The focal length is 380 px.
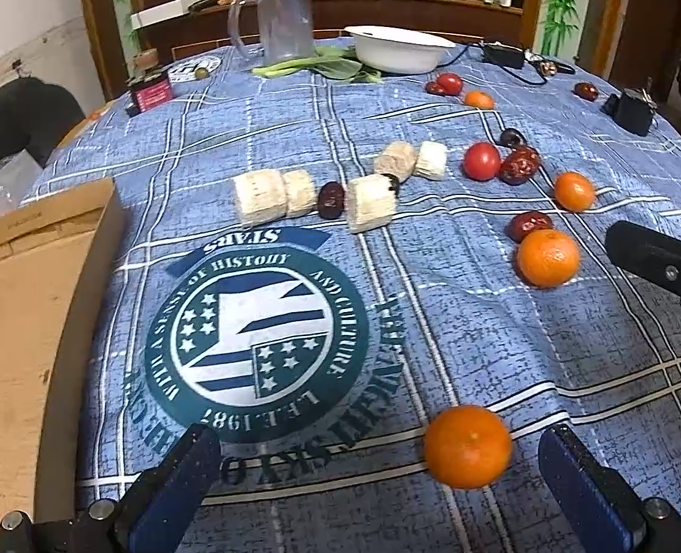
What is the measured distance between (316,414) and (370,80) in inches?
14.23

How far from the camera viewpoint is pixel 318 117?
351 mm

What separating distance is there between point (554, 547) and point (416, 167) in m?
0.249

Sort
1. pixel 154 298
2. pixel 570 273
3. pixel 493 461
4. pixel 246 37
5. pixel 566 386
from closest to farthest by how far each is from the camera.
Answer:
1. pixel 493 461
2. pixel 566 386
3. pixel 570 273
4. pixel 154 298
5. pixel 246 37

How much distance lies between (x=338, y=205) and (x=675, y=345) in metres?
0.232

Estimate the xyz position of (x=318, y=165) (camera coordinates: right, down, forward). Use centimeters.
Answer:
(-1.9, -8.7, 28.8)

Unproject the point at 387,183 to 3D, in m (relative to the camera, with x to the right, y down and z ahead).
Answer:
(0.027, -0.056, 0.220)

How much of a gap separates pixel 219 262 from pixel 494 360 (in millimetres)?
162

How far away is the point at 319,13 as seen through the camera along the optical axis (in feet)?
2.824

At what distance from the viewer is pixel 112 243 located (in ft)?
0.738

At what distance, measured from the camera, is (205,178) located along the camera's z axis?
0.288 m

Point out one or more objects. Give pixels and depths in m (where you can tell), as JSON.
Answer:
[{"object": "round green emblem", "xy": [259, 345], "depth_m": 0.179}, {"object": "tomato", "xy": [481, 161], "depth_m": 0.263}, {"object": "small mandarin", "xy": [573, 192], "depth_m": 0.235}, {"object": "cardboard box", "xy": [8, 345]}, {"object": "dark date", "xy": [331, 199], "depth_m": 0.236}, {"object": "bigger mandarin", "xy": [548, 257], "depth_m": 0.179}]

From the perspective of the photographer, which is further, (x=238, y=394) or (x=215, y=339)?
(x=215, y=339)

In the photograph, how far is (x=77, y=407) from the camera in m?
0.148

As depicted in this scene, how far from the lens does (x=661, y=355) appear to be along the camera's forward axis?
15.4cm

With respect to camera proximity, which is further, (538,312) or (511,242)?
(511,242)

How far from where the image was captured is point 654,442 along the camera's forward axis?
121mm

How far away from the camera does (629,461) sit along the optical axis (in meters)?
0.118
